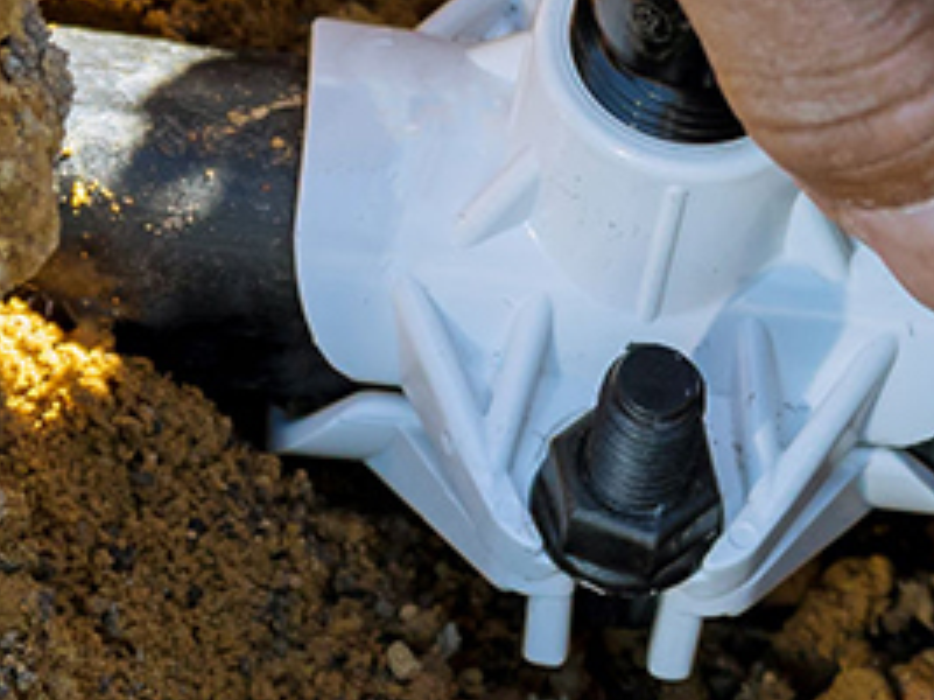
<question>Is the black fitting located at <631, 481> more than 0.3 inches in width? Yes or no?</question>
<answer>Yes.</answer>
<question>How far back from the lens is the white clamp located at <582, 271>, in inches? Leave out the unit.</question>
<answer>16.7</answer>
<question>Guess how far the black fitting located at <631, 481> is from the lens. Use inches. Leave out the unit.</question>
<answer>15.9</answer>
